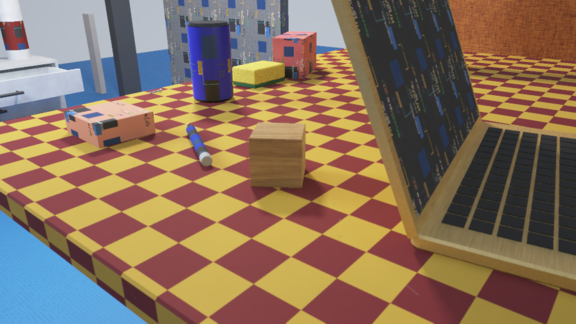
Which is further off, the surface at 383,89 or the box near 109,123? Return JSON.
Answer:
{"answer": "box near 109,123"}
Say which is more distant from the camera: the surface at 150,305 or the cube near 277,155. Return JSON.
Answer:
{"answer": "cube near 277,155"}
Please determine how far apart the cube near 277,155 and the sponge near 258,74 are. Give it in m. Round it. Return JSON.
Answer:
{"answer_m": 0.42}
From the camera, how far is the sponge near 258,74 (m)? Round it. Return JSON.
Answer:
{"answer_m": 0.79}
